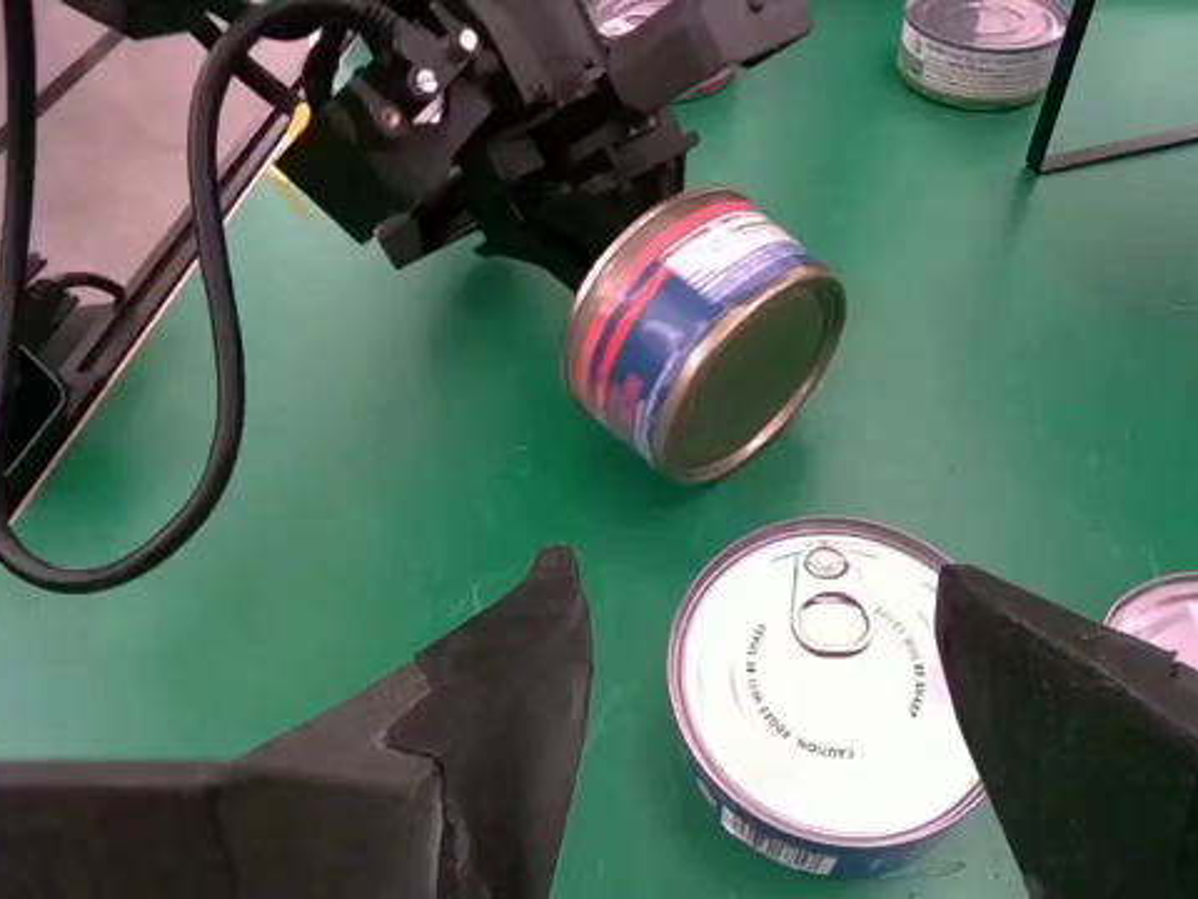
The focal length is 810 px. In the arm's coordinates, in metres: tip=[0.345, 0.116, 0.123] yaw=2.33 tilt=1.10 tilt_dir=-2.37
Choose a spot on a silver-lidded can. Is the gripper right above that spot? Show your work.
Silver-lidded can: pixel (824, 663)
Where the gripper would land: (756, 822)
Gap right in the picture ~ 0.018 m
Gap up in the picture ~ 0.039 m
Picture right, in the arm's axes = (cos(yaw), sin(yaw)) = (cos(2.33), sin(2.33)) = (-0.688, 0.725)
Picture up, in the arm's axes = (-sin(yaw), cos(yaw)) = (-0.725, -0.688)
Move = gap right * picture right + gap up * picture up = 0.018 * (-0.688, 0.725) + 0.039 * (-0.725, -0.688) = (-0.041, -0.014) m
New position = tip + move = (0.345, 0.116) + (-0.041, -0.014) = (0.304, 0.102) m
Length of the move = sqrt((-0.041)**2 + (-0.014)**2) = 0.043 m
Lined up (within 0.02 m)? 0.043 >= 0.02, so no
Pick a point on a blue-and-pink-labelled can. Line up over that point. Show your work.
Blue-and-pink-labelled can: pixel (700, 338)
Where the gripper would land: (756, 822)
Gap right in the picture ~ -0.010 m
Gap up in the picture ~ 0.104 m
Picture right, in the arm's axes = (cos(yaw), sin(yaw)) = (cos(2.33), sin(2.33)) = (-0.688, 0.725)
Picture up, in the arm's axes = (-sin(yaw), cos(yaw)) = (-0.725, -0.688)
Move = gap right * picture right + gap up * picture up = -0.010 * (-0.688, 0.725) + 0.104 * (-0.725, -0.688) = (-0.069, -0.079) m
New position = tip + move = (0.345, 0.116) + (-0.069, -0.079) = (0.276, 0.037) m
Length of the move = sqrt((-0.069)**2 + (-0.079)**2) = 0.105 m
Lined up to begin with (within 0.02 m)? 0.105 >= 0.02, so no
